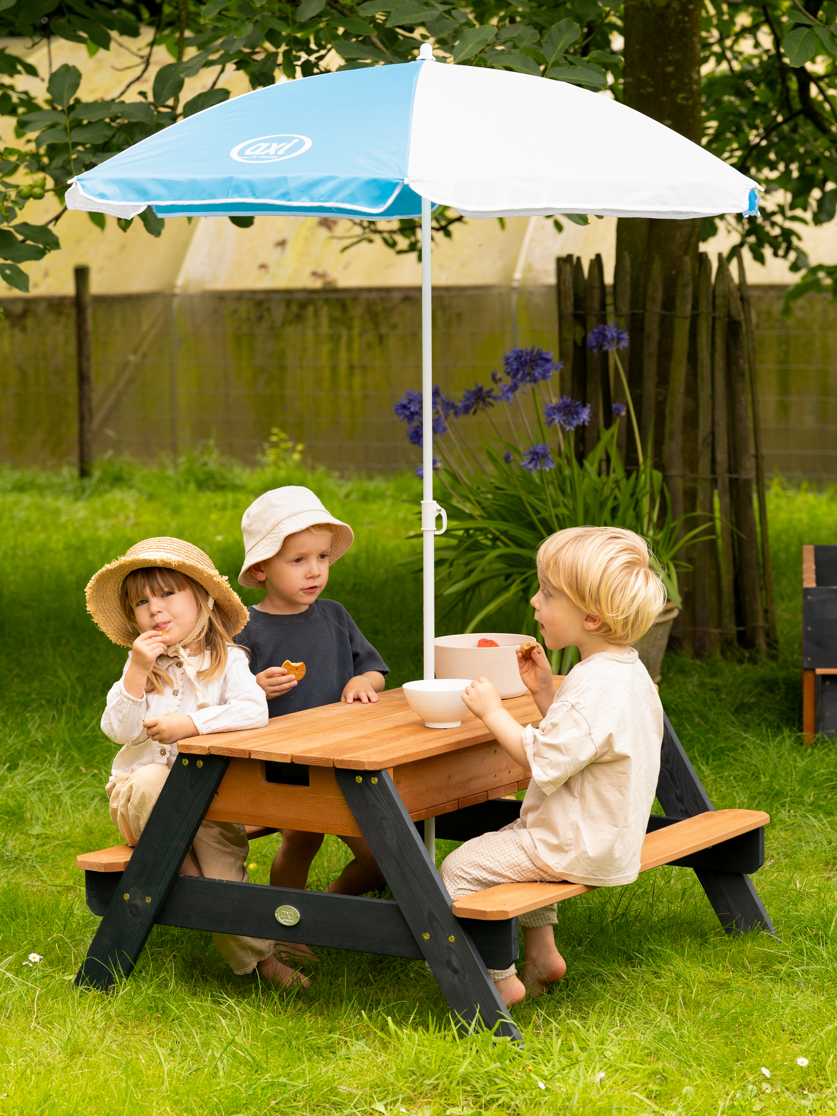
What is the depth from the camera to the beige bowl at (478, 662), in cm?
616.8
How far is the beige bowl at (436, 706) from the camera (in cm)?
585.2
